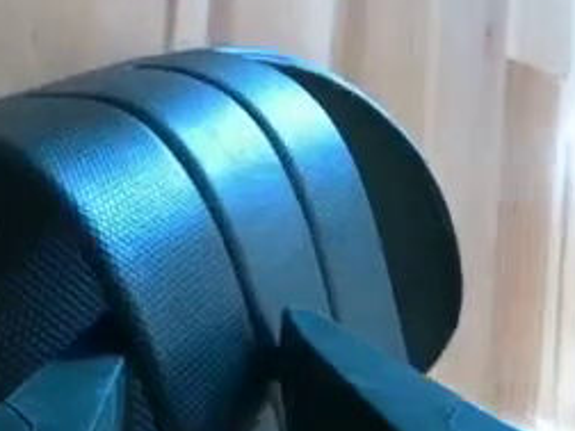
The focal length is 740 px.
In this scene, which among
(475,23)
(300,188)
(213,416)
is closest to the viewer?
(213,416)

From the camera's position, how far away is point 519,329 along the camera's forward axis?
0.285m

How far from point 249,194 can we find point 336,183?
0.088ft

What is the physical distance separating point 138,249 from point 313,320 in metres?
0.026

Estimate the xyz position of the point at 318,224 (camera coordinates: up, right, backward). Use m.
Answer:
(-0.001, 0.004, -0.126)

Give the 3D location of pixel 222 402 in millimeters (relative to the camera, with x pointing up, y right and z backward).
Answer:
(-25, -9, -99)

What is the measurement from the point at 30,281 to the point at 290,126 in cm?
5.1

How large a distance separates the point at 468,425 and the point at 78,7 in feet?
0.401

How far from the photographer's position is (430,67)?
0.247 metres

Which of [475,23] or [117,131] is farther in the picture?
[475,23]

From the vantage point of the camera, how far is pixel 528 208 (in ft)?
0.949

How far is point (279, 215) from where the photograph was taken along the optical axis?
0.116 metres

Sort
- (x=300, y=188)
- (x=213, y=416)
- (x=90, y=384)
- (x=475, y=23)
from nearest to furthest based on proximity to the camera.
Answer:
(x=90, y=384), (x=213, y=416), (x=300, y=188), (x=475, y=23)

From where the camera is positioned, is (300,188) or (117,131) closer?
(117,131)

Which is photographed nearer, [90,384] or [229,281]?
[90,384]

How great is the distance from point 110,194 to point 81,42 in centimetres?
7.6

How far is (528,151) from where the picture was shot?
289 millimetres

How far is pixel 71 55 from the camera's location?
0.156 m

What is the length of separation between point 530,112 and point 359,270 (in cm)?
17.7

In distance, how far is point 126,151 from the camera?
0.100 meters

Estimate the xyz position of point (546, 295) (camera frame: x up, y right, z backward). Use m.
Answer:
(-0.030, 0.094, -0.299)

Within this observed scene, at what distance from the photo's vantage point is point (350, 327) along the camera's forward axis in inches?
5.15

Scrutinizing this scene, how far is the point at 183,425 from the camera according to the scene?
9.3cm
